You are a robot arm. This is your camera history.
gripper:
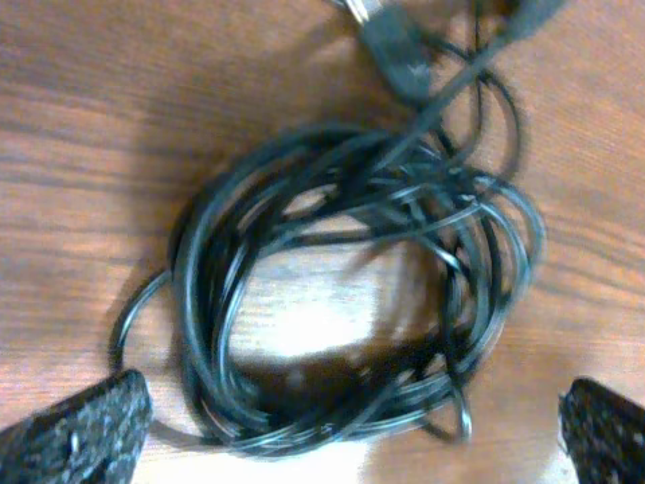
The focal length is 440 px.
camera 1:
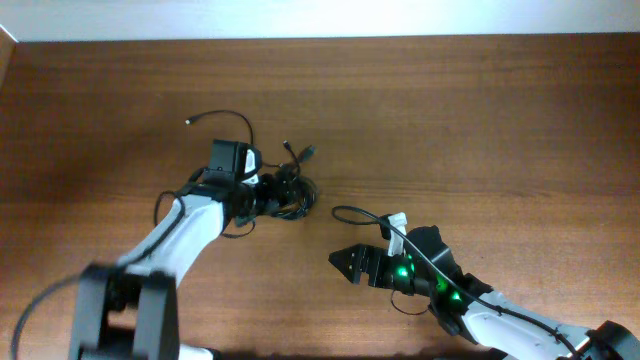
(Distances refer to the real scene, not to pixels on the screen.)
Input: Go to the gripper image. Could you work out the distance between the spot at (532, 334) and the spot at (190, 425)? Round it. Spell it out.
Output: fourteen centimetres
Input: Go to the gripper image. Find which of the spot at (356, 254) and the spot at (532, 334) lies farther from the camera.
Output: the spot at (532, 334)
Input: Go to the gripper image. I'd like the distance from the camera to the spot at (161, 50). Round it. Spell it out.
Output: ten centimetres
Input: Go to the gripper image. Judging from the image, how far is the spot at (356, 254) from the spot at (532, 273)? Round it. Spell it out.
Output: eight centimetres
